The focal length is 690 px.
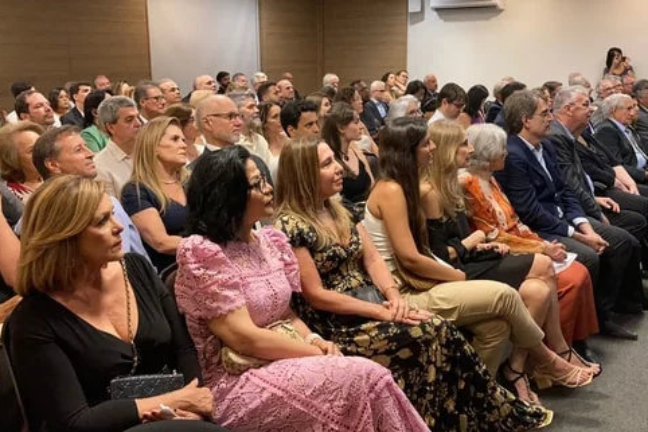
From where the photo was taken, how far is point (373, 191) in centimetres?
282

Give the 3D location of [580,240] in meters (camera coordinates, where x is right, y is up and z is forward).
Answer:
(1.37, -0.13, 3.65)

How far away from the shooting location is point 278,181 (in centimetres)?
251

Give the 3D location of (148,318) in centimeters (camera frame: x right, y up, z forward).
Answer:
(-46, -27, 182)

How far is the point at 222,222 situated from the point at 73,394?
660 mm

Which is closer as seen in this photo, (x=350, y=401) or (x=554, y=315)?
(x=350, y=401)

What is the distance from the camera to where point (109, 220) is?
1.73 m

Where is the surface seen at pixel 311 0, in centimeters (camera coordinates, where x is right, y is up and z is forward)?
(-24, 407, 1314)

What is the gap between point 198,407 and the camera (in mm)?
1697

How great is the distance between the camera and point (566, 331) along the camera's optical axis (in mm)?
3120

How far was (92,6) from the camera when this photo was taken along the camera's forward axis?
31.0 ft

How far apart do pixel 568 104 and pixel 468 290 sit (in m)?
2.08

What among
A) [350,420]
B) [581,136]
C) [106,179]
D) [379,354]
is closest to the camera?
[350,420]

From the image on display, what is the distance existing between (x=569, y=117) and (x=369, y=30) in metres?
9.08

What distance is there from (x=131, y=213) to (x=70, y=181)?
1.13 metres

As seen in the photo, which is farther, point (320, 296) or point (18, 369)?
point (320, 296)

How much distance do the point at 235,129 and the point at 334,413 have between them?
2530 millimetres

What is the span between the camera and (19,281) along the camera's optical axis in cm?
164

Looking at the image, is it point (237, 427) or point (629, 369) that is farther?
point (629, 369)

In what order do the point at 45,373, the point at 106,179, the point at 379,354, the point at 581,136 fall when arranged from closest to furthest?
1. the point at 45,373
2. the point at 379,354
3. the point at 106,179
4. the point at 581,136

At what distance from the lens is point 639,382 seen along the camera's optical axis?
302 centimetres

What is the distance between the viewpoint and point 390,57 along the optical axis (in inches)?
495

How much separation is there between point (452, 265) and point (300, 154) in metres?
0.91
